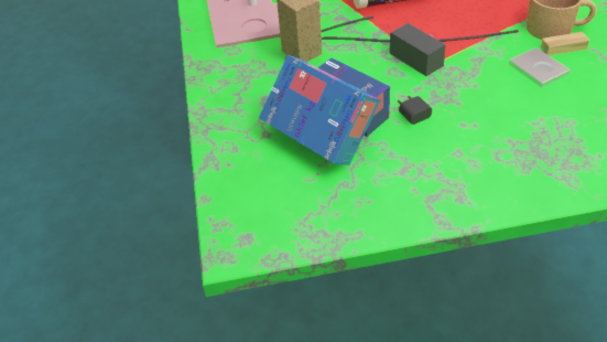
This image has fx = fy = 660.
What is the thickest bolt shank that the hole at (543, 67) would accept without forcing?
0.029 m
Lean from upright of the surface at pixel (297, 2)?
89°
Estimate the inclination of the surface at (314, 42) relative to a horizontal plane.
90°
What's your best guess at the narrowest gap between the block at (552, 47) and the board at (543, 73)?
0.007 m
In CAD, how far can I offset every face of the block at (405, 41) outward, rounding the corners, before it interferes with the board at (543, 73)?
0.103 m
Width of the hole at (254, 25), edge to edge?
0.045 m
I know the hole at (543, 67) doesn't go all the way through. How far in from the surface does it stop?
0.005 m
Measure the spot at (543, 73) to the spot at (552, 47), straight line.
0.063 m
